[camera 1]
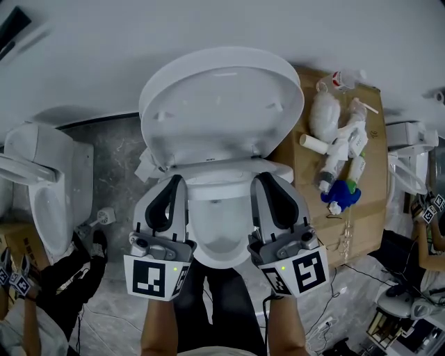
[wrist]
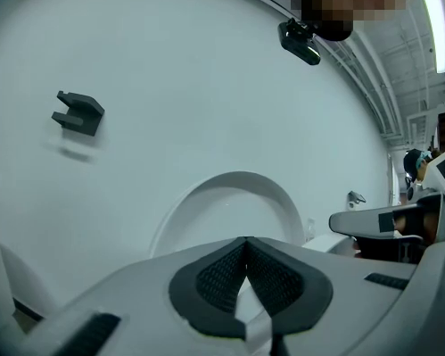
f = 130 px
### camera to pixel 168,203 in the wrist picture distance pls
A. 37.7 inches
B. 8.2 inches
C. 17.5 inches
C

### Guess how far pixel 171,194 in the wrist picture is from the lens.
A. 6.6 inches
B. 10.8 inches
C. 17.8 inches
C

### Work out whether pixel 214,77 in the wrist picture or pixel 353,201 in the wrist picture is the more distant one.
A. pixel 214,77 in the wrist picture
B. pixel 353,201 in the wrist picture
B

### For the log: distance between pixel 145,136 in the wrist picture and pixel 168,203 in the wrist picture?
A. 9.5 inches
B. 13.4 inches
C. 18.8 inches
A

